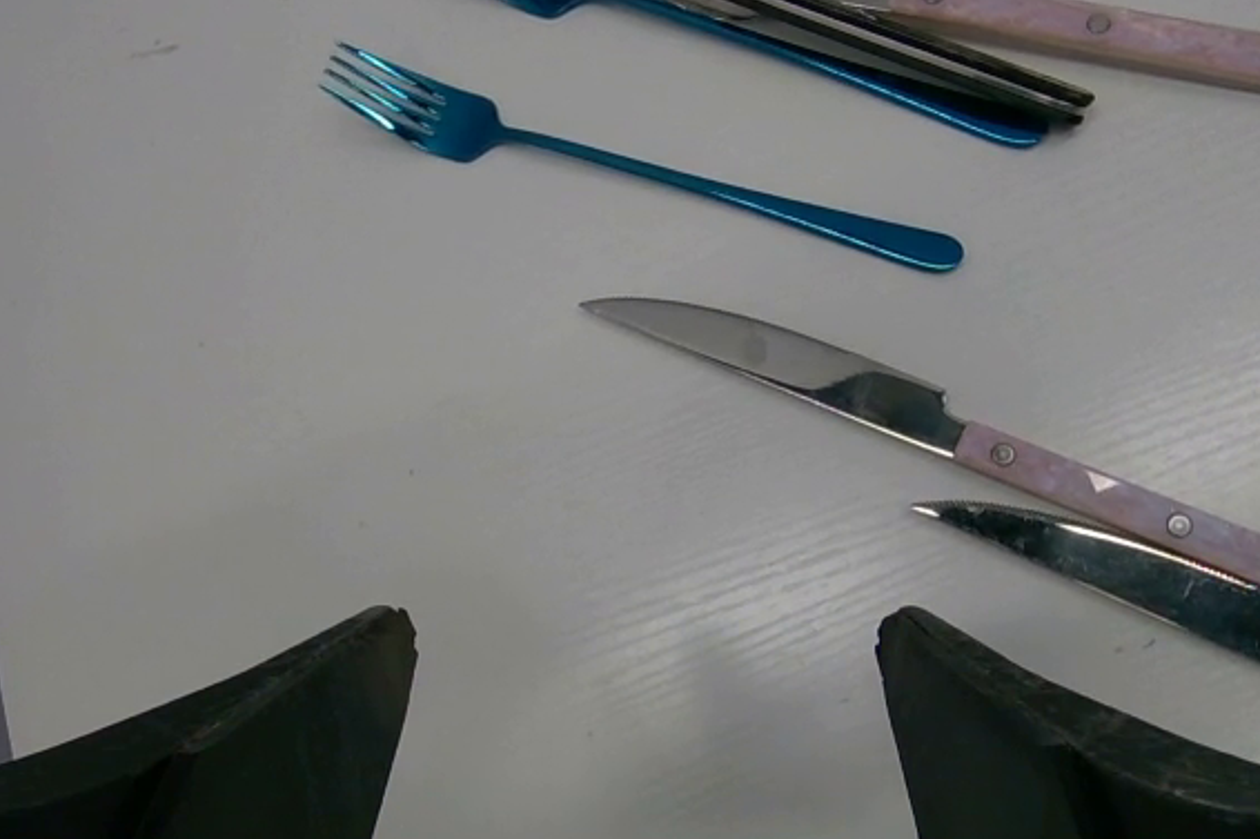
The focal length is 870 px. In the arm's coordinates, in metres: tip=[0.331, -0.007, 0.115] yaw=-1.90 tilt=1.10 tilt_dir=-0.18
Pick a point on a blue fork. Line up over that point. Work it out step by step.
Blue fork: pixel (453, 123)
Spot straight below the gripper: (752, 646)
Gap right in the image ~ -0.094 m
Gap up in the image ~ 0.174 m
Image right, in the arm's axes = (cos(yaw), sin(yaw)) = (cos(-1.90), sin(-1.90)) = (-0.323, -0.946)
Image up, in the arm's axes = (-sin(yaw), cos(yaw)) = (0.946, -0.323)
Move = gap right * image right + gap up * image up = -0.094 * (-0.323, -0.946) + 0.174 * (0.946, -0.323) = (0.195, 0.033) m
Goal = tip + move = (0.331, -0.007) + (0.195, 0.033) = (0.526, 0.026) m
Distance to move = sqrt(0.195**2 + 0.033**2) = 0.198 m
Lined up before the move (within 0.02 m)? 0.198 >= 0.02, so no
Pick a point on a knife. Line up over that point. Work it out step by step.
Knife: pixel (1243, 617)
Spot straight below the gripper: (752, 646)
Gap right in the image ~ 0.124 m
Gap up in the image ~ 0.005 m
Image right, in the arm's axes = (cos(yaw), sin(yaw)) = (cos(-1.90), sin(-1.90)) = (-0.323, -0.946)
Image up, in the arm's axes = (-sin(yaw), cos(yaw)) = (0.946, -0.323)
Move = gap right * image right + gap up * image up = 0.124 * (-0.323, -0.946) + 0.005 * (0.946, -0.323) = (-0.035, -0.119) m
Goal = tip + move = (0.331, -0.007) + (-0.035, -0.119) = (0.296, -0.126) m
Distance to move = sqrt((-0.035)**2 + (-0.119)**2) = 0.124 m
Lined up before the move (within 0.02 m)? 0.124 >= 0.02, so no
